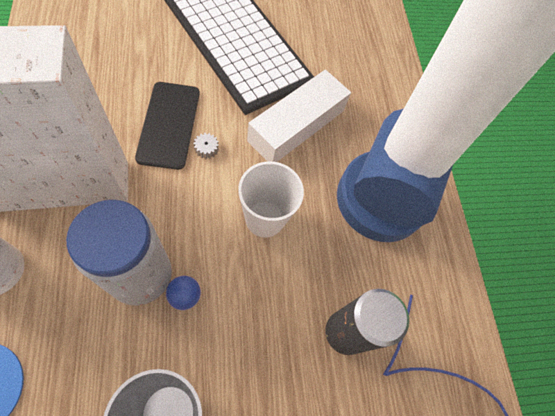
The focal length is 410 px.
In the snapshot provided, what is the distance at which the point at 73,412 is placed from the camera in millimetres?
436

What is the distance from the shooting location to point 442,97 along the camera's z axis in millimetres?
340

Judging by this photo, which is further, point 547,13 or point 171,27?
point 171,27

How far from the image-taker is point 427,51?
196.6 cm

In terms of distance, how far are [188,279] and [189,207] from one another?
0.110 meters

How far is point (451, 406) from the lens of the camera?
48.0 centimetres

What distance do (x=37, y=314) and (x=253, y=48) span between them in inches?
18.76

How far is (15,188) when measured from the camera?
18.32 inches

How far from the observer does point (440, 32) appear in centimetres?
202.8

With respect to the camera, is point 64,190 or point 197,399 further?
point 64,190

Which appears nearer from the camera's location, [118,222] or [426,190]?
[118,222]

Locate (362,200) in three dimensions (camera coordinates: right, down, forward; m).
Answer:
(0.104, -0.009, 0.496)

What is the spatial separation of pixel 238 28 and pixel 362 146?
278 millimetres

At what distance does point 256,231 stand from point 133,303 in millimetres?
167

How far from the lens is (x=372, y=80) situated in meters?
0.666

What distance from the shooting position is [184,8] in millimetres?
662

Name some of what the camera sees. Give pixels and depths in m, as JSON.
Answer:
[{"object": "keyboard", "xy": [242, 50], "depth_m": 0.638}, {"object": "can", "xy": [368, 323], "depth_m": 0.374}, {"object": "phone", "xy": [168, 126], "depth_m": 0.579}, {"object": "ball", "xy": [183, 292], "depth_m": 0.459}]

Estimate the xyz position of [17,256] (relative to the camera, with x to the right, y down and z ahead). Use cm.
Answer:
(-30.4, 5.7, 47.7)
